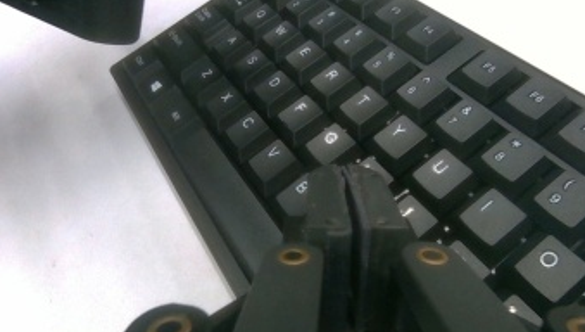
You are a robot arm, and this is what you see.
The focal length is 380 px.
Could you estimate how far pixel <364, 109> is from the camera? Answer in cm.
The camera sees pixel <364, 109> at a depth of 13.4 centimeters.

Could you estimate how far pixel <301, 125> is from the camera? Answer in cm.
The camera sees pixel <301, 125> at a depth of 13.8 centimeters.

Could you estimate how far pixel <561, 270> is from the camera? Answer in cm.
The camera sees pixel <561, 270> at a depth of 9.2 centimeters.

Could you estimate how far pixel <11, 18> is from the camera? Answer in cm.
The camera sees pixel <11, 18> at a depth of 27.5 centimeters.

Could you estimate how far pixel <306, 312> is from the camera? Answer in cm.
The camera sees pixel <306, 312> at a depth of 5.5 centimeters.

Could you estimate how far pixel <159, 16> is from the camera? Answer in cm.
The camera sees pixel <159, 16> at a depth of 23.3 centimeters.

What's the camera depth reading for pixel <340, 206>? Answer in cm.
From the lens, pixel <340, 206> is about 8.1 centimeters away.

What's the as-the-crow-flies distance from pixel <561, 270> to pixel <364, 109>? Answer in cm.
distance from pixel <561, 270> to pixel <364, 109> is roughly 7.6 centimeters

